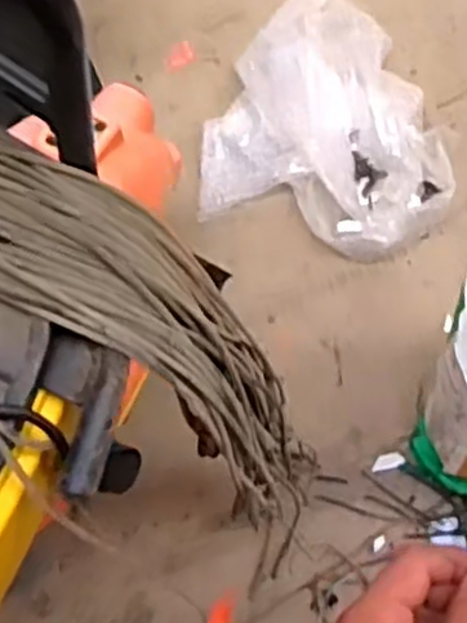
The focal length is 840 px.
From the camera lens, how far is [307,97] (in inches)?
44.59

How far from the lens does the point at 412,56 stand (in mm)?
1224

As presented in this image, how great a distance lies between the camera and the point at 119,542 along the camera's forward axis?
3.104ft

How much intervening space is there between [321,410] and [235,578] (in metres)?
0.209

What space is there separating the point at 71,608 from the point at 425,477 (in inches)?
15.76

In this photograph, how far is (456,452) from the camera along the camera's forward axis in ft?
2.706

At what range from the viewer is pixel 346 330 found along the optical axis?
1.037 meters

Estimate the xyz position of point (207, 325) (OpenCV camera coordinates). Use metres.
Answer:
(-0.015, 0.008, 0.506)

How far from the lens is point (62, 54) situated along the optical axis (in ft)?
1.188

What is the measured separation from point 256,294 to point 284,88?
0.302m

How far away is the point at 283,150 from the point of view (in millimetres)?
1122

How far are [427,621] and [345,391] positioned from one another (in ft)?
2.000

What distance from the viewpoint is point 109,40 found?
4.269 ft

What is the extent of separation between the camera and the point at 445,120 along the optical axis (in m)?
1.154

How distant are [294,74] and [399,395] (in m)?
0.467

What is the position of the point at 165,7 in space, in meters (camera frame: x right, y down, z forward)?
(-0.107, -0.487, 1.339)

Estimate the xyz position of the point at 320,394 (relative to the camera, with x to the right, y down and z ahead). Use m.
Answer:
(0.105, 0.097, 1.001)
